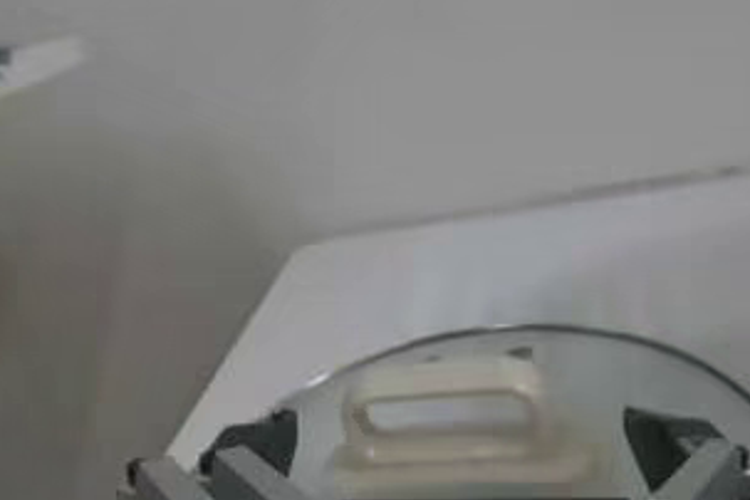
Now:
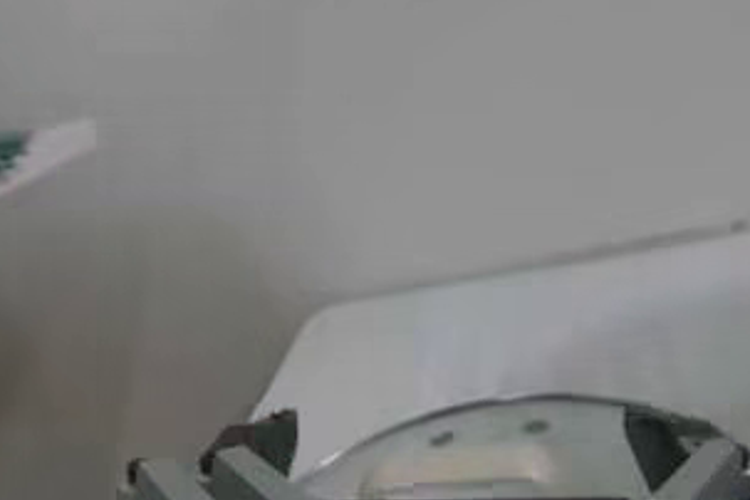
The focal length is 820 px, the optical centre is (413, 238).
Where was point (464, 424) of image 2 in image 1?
[450, 349]
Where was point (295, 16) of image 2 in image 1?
out of view
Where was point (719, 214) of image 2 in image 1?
[711, 157]
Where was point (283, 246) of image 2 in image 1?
[270, 178]
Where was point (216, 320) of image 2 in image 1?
[201, 252]
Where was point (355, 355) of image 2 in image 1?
[340, 286]
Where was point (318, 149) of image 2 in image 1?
[308, 79]
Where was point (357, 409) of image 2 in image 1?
[341, 337]
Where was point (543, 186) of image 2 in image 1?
[535, 124]
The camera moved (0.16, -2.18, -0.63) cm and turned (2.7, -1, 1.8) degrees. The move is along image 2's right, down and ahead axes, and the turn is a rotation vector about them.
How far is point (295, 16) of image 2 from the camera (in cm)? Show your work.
In image 1: out of view, so can't triangulate
Depth ≈ 63.9 cm
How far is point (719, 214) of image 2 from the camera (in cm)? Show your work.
In image 1: (711, 157)
Lens distortion: small
Without the rotation = (711, 157) rotated by (-2.7, 1, -1.8) degrees = (724, 186)
Parallax in y = 186 − 214 = -28 px
Pixels from centre = 186 − 238 = -52 px
Depth = (focal length × move down − pixels from centre × move ahead) ÷ parallax = (820 × (-2.18) − (-52) × (-0.63)) ÷ (-28) = (-1787.6 − 32.76) ÷ (-28) = -1820.36 ÷ (-28) = 65.0 cm
